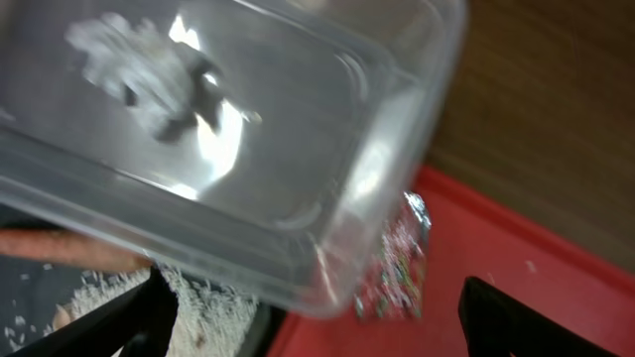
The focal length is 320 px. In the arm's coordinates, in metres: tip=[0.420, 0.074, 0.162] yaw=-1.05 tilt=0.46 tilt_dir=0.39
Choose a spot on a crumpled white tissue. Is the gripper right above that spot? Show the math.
Crumpled white tissue: pixel (149, 64)
Where the gripper would land: (304, 220)
Gap right in the picture ≈ -0.123 m
Gap up in the picture ≈ 0.123 m
Picture right, in the arm's axes = (cos(yaw), sin(yaw)) = (cos(-1.05), sin(-1.05)) = (0.498, -0.867)
Picture up, in the arm's axes = (-sin(yaw), cos(yaw)) = (0.867, 0.498)
Move = gap right × picture right + gap up × picture up = -0.123 × (0.498, -0.867) + 0.123 × (0.867, 0.498) = (0.045, 0.168) m
New position = tip + move = (0.420, 0.074) + (0.045, 0.168) = (0.465, 0.242) m
Length of the move = √(0.045² + 0.168²) = 0.174 m
Lined up (within 0.02 m)? 0.174 ≥ 0.02, so no
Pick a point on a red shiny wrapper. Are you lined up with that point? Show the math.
Red shiny wrapper: pixel (398, 268)
Where the gripper would land: (304, 220)
Gap right in the picture ≈ 0.077 m
Gap up in the picture ≈ -0.039 m
Picture right, in the arm's axes = (cos(yaw), sin(yaw)) = (cos(-1.05), sin(-1.05)) = (0.498, -0.867)
Picture up, in the arm's axes = (-sin(yaw), cos(yaw)) = (0.867, 0.498)
Move = gap right × picture right + gap up × picture up = 0.077 × (0.498, -0.867) + (-0.039) × (0.867, 0.498) = (0.005, -0.086) m
New position = tip + move = (0.420, 0.074) + (0.005, -0.086) = (0.425, -0.012) m
Length of the move = √(0.005² + (-0.086)²) = 0.086 m
Lined up (within 0.02 m)? 0.086 ≥ 0.02, so no
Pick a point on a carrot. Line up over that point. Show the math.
Carrot: pixel (59, 247)
Where the gripper would land: (304, 220)
Gap right in the picture ≈ -0.175 m
Gap up in the picture ≈ -0.016 m
Picture right, in the arm's axes = (cos(yaw), sin(yaw)) = (cos(-1.05), sin(-1.05)) = (0.498, -0.867)
Picture up, in the arm's axes = (-sin(yaw), cos(yaw)) = (0.867, 0.498)
Move = gap right × picture right + gap up × picture up = -0.175 × (0.498, -0.867) + (-0.016) × (0.867, 0.498) = (-0.101, 0.144) m
New position = tip + move = (0.420, 0.074) + (-0.101, 0.144) = (0.319, 0.218) m
Length of the move = √((-0.101)² + 0.144²) = 0.176 m
Lined up before moving (within 0.02 m)? 0.176 ≥ 0.02, so no
